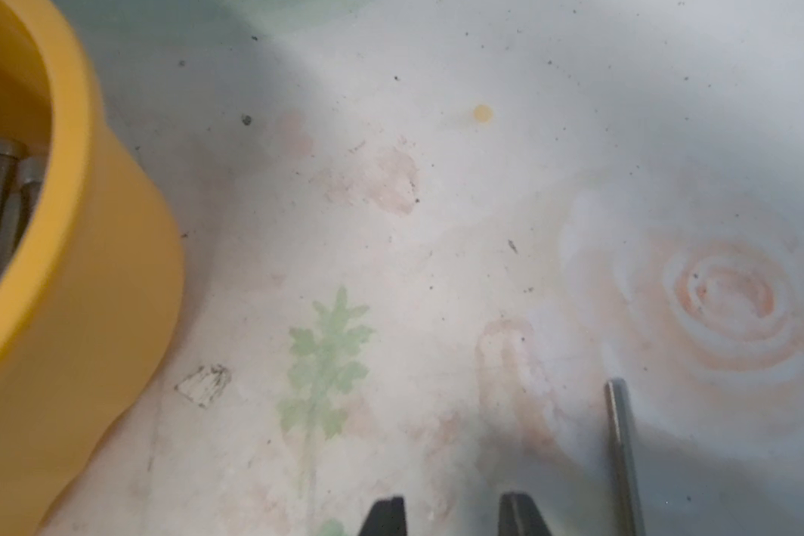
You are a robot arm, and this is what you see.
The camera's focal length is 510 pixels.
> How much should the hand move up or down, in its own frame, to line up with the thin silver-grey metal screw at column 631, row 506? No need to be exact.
0.02 m down.
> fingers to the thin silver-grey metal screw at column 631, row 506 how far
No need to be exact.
0.05 m.
